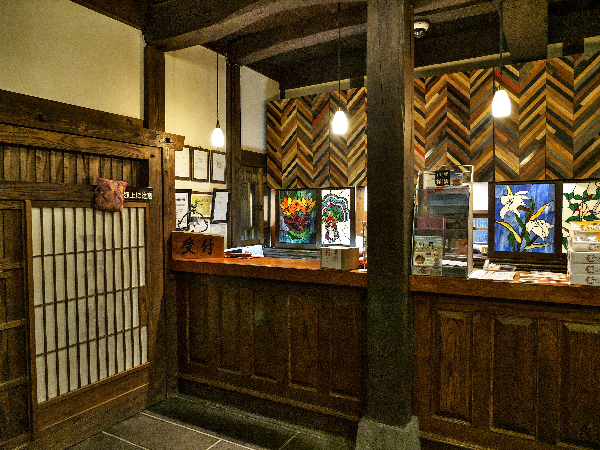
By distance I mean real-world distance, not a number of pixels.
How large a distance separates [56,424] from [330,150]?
157 inches

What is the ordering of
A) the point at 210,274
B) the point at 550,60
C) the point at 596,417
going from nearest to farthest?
the point at 596,417 → the point at 210,274 → the point at 550,60

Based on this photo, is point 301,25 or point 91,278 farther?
point 301,25

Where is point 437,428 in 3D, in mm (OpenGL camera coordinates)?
(856, -1262, -2443)

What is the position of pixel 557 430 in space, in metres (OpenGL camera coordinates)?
(1.41, -1.13, -2.16)

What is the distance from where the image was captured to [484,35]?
4.63m

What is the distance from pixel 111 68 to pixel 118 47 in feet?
0.74

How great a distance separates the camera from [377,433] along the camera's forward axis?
2.40 meters

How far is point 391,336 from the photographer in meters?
2.41

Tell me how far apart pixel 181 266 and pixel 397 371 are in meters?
1.97

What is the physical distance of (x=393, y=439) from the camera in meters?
2.36

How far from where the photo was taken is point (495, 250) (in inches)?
174

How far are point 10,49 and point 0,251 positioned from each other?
1.51 meters

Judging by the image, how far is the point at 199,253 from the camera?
346 centimetres

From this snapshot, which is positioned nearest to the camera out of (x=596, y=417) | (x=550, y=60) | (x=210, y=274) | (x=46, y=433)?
(x=596, y=417)

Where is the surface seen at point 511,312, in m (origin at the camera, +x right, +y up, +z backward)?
(1.21, -0.50, -2.25)

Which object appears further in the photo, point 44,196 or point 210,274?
point 210,274

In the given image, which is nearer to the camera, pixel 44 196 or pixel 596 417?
pixel 596 417

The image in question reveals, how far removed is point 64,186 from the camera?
2.69m

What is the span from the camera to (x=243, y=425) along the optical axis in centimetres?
292

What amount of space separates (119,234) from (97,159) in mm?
592

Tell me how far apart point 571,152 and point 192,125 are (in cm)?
402

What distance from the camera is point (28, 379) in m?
2.49
